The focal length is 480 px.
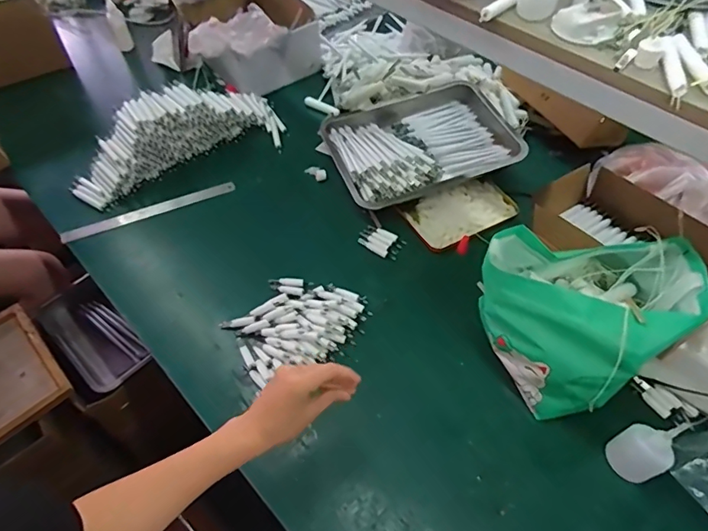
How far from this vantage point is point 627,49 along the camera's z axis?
45.0cm

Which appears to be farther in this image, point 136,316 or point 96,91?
point 96,91

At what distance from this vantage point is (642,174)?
2.645ft

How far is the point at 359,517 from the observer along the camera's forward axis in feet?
2.010

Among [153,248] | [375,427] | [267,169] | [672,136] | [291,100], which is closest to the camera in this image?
[672,136]

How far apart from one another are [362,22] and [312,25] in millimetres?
239

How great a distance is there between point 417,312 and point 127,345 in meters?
0.839

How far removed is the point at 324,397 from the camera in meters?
0.531

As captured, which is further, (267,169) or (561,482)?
(267,169)

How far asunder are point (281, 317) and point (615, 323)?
46.5cm

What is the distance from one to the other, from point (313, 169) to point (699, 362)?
73.6cm

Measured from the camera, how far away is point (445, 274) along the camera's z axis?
2.707ft

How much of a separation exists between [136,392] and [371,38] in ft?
3.580

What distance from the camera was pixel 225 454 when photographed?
47.1 cm

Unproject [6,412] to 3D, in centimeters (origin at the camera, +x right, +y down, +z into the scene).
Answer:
(-76.5, 32.4, 104.9)

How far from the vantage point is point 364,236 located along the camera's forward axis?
0.870 meters

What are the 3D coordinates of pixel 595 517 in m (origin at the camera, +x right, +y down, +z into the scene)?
(0.308, 0.321, 0.605)

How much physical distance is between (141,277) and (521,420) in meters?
0.663

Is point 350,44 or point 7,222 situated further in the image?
point 7,222

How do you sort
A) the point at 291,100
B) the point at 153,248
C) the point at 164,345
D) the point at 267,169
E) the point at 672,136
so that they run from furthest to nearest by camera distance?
the point at 291,100
the point at 267,169
the point at 153,248
the point at 164,345
the point at 672,136

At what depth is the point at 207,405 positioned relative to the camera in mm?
707

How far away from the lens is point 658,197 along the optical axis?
78.3 centimetres

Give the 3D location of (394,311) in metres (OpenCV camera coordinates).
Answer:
(0.067, 0.077, 0.784)
